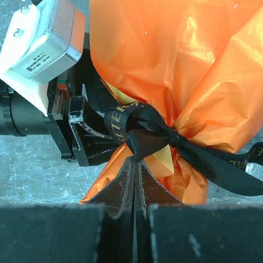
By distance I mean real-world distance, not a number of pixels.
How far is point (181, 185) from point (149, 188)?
97 mm

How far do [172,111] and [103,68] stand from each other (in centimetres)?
7.3

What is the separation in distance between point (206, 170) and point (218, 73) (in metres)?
0.075

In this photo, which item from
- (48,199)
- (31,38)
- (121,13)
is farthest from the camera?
(48,199)

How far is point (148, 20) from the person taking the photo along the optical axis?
7.87 inches

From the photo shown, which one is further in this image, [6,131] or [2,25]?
[2,25]

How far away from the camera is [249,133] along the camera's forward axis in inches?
6.68

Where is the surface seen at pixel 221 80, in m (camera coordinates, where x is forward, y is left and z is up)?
(0.156, -0.062, 0.035)

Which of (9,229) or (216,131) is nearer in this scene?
(9,229)

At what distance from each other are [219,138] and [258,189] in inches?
2.35

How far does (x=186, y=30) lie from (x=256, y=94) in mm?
85

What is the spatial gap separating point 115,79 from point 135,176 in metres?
0.125

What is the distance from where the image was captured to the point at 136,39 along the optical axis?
203mm

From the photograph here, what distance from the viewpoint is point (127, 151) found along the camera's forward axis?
170 mm

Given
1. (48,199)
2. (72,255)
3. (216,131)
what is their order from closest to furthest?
1. (72,255)
2. (216,131)
3. (48,199)

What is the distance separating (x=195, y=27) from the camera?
192 mm

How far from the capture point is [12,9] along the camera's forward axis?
1.329ft

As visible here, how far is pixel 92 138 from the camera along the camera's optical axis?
218mm

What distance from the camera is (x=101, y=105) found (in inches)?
9.63

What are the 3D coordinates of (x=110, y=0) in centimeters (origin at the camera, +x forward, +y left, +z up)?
(19.0, 1.8, 10.9)

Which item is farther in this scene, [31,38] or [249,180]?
[249,180]

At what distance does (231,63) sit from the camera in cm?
15.2

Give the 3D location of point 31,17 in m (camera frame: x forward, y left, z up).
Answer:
(0.128, 0.055, 0.063)
